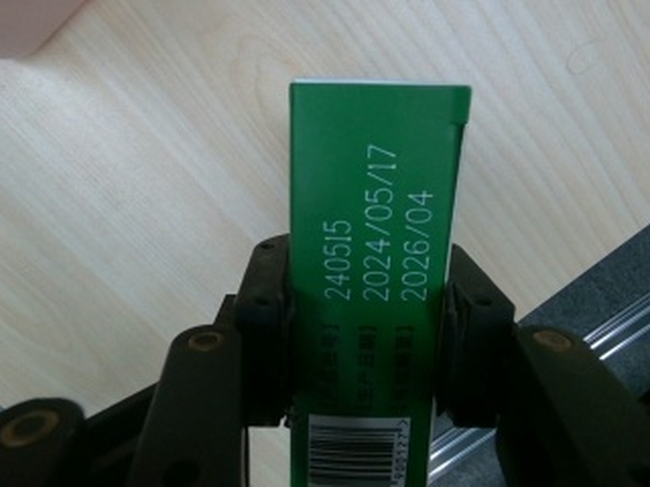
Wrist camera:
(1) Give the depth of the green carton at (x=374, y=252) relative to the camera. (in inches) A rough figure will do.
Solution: 3 inches
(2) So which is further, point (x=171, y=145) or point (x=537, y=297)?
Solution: point (x=537, y=297)
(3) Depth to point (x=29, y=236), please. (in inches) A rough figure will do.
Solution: 9 inches
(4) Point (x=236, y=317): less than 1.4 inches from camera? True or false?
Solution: false
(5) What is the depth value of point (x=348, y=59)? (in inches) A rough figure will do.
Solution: 9 inches
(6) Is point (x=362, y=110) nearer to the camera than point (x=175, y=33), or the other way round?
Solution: point (x=362, y=110)
